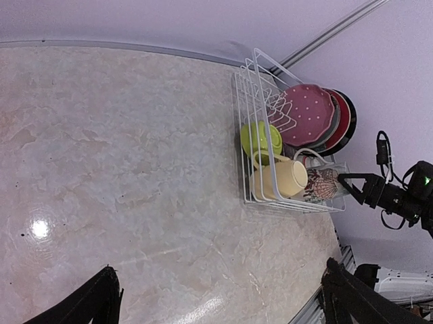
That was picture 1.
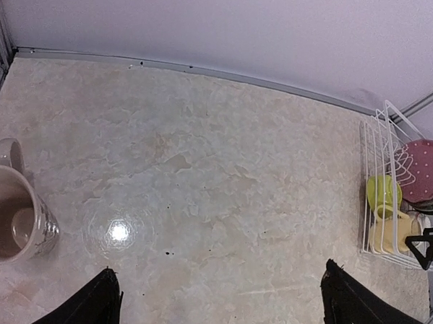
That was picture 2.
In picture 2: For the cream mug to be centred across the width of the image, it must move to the right.
